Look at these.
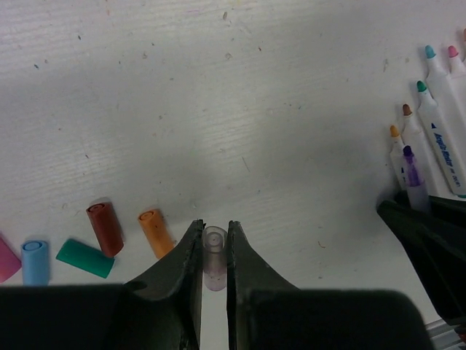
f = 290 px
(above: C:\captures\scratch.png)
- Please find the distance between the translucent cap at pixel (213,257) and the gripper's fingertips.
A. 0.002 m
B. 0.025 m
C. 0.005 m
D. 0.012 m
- B. 0.025 m
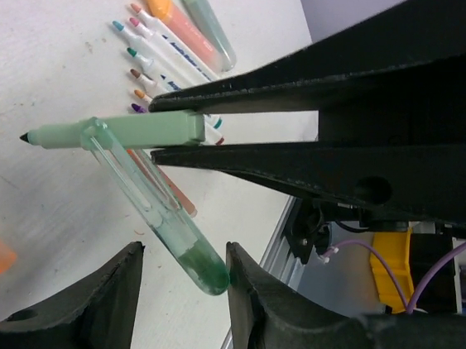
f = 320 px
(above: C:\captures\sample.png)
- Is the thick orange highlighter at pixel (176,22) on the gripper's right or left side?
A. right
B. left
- B. left
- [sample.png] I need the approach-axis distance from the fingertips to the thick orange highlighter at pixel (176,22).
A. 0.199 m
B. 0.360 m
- A. 0.199 m
